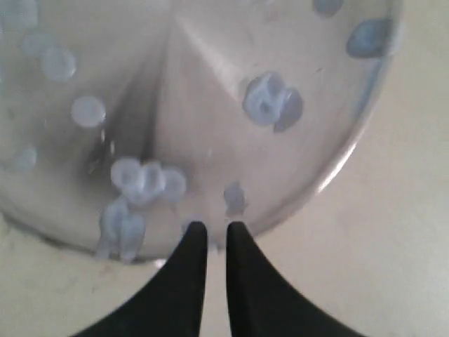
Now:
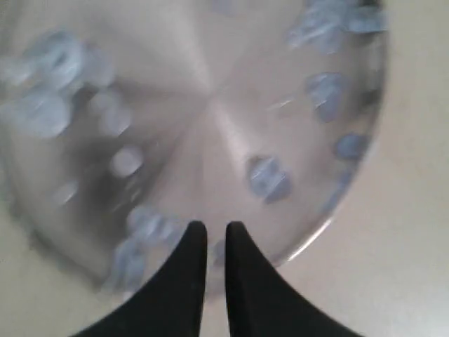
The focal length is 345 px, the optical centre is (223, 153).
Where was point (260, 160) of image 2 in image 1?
[254, 80]
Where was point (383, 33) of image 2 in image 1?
out of view
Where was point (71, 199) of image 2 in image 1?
[37, 164]
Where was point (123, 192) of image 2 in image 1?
[97, 147]
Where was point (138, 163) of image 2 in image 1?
[106, 108]
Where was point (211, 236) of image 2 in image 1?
[215, 181]
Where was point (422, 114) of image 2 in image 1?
out of view
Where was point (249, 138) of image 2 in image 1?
[235, 54]
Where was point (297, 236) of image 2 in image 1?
[319, 162]
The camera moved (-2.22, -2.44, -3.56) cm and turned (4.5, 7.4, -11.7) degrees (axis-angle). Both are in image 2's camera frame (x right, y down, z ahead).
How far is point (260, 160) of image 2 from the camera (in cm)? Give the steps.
Match in image 1: (254, 80)
Lens distortion: small
Corrected for the turn = (254, 80) rotated by (-4.5, -7.4, 11.7) degrees = (221, 111)
Parallax in y = 111 - 160 = -49 px
Pixels from centre = 111 - 153 = -42 px
Depth = (focal length * move down - pixels from centre * move ahead) / parallax = (345 * (-2.44) - (-42) * (-3.56)) / (-49) = (-841.8 - 149.52) / (-49) = -991.32 / (-49) = 20.2 cm
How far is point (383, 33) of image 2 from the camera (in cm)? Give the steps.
Match in image 1: out of view, so can't triangulate
Estimated depth: about 19.9 cm
